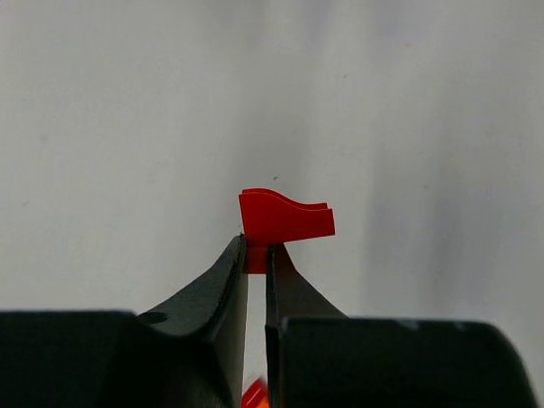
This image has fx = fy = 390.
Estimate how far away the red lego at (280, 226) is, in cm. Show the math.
Actual span ~ 3.3 cm
Edges: (244, 232), (333, 219)
Span in pixels = sqrt((333 - 244)**2 + (232 - 219)**2) = 90 px
Depth = focal length * actual span / span in pixels = 390 * 3.3 / 90 = 14.3 cm
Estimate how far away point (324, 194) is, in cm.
36.9
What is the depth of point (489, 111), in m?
0.349
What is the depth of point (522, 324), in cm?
30.8
